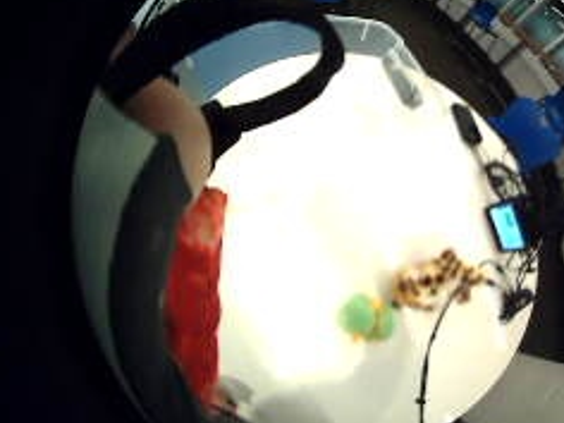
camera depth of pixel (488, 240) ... 22.7 centimetres
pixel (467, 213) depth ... 25.6 centimetres
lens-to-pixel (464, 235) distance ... 25.2 centimetres
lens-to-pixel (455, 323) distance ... 22.8 centimetres
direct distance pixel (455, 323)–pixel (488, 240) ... 19.2 centimetres
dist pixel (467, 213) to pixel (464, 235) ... 4.7 centimetres
